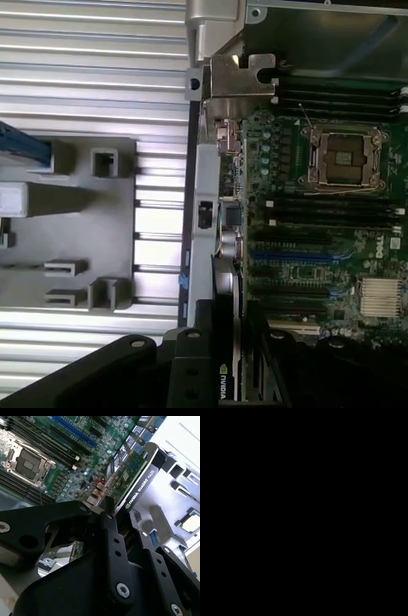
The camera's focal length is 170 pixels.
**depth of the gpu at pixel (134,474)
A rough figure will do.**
12 cm.

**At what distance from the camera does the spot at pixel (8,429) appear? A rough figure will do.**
33 cm.

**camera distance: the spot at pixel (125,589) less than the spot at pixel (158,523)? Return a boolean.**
True

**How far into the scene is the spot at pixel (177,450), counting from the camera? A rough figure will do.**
35 cm.

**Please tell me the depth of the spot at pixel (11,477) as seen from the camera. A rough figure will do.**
38 cm.

